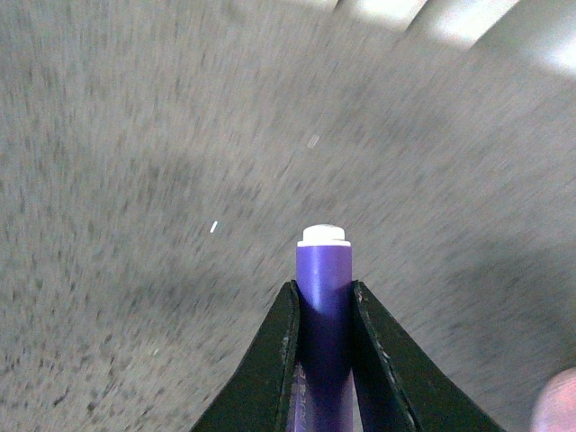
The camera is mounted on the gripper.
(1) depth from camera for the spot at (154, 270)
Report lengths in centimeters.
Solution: 15.2 cm
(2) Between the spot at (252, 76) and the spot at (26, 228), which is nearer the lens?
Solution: the spot at (26, 228)
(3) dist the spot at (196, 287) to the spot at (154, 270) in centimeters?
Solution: 1.9 cm
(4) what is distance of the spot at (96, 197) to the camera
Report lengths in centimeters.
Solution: 15.4 cm
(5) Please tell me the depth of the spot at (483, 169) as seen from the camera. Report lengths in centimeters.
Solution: 23.8 cm
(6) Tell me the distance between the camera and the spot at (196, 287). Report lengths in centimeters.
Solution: 15.6 cm
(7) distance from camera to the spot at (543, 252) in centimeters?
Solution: 23.0 cm
